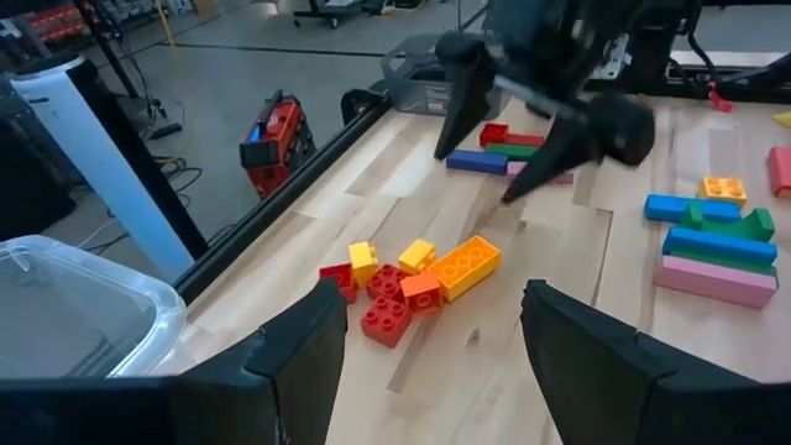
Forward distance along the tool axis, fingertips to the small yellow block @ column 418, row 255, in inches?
9.5 inches
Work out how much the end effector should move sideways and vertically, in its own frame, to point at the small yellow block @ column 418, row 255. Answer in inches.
Right: 0.3 inches / down: 3.7 inches
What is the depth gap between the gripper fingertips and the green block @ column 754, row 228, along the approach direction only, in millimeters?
231 millimeters
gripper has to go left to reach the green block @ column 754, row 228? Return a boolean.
False
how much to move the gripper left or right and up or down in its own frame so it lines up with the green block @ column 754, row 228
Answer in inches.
Right: 11.8 inches / down: 2.5 inches
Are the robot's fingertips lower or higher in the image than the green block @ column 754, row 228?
Lower
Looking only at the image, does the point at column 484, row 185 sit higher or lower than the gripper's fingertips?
Higher
